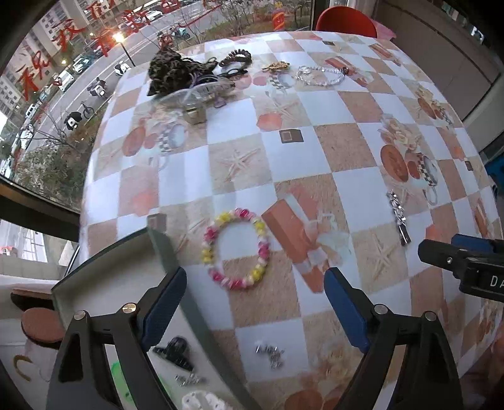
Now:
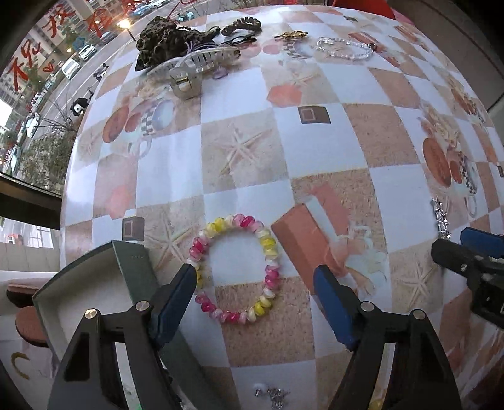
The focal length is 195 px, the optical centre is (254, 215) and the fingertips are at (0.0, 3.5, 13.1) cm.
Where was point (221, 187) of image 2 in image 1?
[225, 190]
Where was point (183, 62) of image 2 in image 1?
[191, 93]
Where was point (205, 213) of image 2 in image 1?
[214, 209]
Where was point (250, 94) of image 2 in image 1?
[244, 120]
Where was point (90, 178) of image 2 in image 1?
[113, 186]
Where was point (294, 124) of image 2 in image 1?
[276, 143]
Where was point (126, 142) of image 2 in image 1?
[147, 157]
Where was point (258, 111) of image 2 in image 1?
[250, 135]
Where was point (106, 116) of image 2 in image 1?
[124, 134]
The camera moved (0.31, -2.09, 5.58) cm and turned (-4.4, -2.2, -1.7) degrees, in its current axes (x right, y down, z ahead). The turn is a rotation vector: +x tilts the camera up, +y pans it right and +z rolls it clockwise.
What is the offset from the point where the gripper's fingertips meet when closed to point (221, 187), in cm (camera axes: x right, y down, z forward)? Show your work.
Same point in image 1: (225, 190)
Lens distortion: small
Corrected for the turn = (225, 190) rotated by (4.4, 2.2, 1.7) degrees = (233, 174)
Disparity in y = 174 - 187 = -13 px
Pixels from centre = 174 - 215 = -41 px
Depth = (focal length * move down - pixels from centre * move ahead) / disparity = (195 * (-2.09) - (-41) * 5.58) / (-13) = (-407.55 - (-228.78)) / (-13) = -178.77 / (-13) = 13.8 cm
Right of the camera = (x - centre x) * depth / focal length = (221 - 254) * 13.8 / 195 = -2.3 cm
Down from the camera = (y - centre y) * depth / focal length = (187 - 215) * 13.8 / 195 = -2.0 cm
Offset = (right, down, depth) - fingertips = (-2.3, -2.0, 13.8) - (0.0, 3.5, 13.1) = (-2.3, -5.5, 0.7) cm
Between the fingers? no
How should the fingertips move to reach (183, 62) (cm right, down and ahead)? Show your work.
Same point in image 1: (191, 93)
Lens distortion: too large to triangulate
Depth ≈ 14.2 cm
Right of the camera ≈ -7.2 cm
Down from the camera ≈ -15.5 cm
Offset = (right, down, depth) - fingertips = (-7.2, -15.5, 14.2) - (0.0, 3.5, 13.1) = (-7.2, -19.0, 1.1) cm
Between the fingers? no
